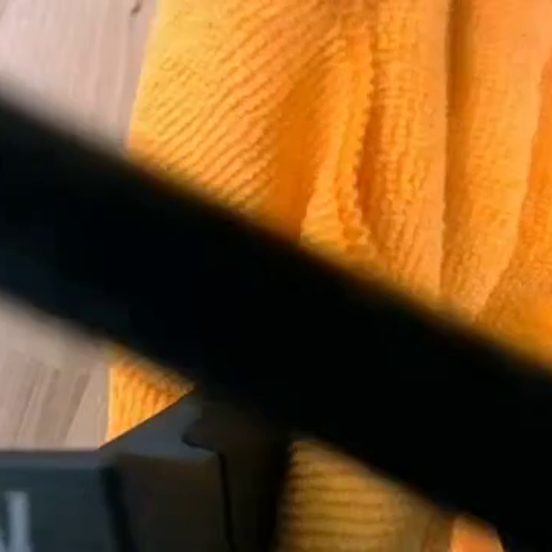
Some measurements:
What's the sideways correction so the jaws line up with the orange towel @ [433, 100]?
Just about 0.011 m right.

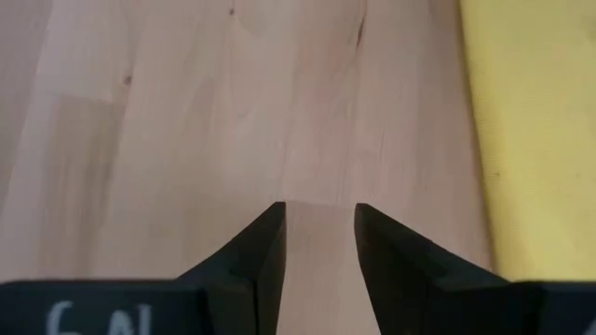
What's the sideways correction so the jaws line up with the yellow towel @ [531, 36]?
Just about 0.174 m right.

